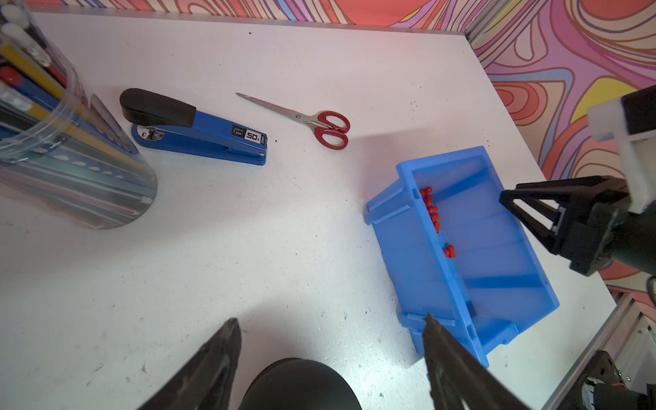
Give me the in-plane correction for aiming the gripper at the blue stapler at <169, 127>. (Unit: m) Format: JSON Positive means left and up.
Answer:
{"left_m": 0.175, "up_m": 0.042}
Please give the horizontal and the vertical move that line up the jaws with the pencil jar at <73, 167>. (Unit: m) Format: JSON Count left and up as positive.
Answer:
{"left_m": 0.175, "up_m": 0.037}
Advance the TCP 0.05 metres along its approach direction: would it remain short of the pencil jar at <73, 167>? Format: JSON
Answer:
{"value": true}
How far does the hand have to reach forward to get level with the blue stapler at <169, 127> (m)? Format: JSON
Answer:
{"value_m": 0.197}
